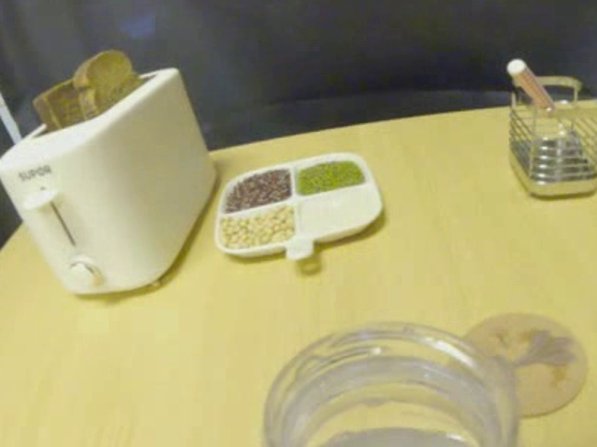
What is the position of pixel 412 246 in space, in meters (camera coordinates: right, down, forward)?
(0.084, 0.019, 0.348)

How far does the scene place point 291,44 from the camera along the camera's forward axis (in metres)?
0.634

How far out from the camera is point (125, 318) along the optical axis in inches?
14.04

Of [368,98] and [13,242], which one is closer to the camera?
[13,242]

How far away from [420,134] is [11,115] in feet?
2.078

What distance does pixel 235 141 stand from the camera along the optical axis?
73.0cm

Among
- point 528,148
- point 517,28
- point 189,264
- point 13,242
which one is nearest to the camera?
point 528,148

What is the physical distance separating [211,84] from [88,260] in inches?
16.39

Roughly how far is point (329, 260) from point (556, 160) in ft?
0.665

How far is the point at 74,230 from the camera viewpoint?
13.22 inches

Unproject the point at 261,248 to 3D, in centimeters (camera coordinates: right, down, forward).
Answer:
(-2.9, 2.1, 37.1)

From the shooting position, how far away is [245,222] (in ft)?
1.334

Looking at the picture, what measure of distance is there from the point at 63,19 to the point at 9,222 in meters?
0.367

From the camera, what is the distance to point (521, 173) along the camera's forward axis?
0.369 m

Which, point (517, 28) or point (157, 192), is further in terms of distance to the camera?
point (517, 28)

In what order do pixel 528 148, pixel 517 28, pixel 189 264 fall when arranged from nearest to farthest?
pixel 528 148
pixel 189 264
pixel 517 28

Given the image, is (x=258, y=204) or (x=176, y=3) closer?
(x=258, y=204)

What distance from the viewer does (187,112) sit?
1.458 ft

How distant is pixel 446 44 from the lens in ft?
2.021

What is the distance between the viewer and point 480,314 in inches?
11.00

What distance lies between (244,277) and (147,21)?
1.599ft

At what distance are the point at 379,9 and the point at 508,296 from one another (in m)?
0.500

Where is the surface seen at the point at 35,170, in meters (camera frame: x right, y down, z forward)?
(-0.190, -0.047, 0.306)
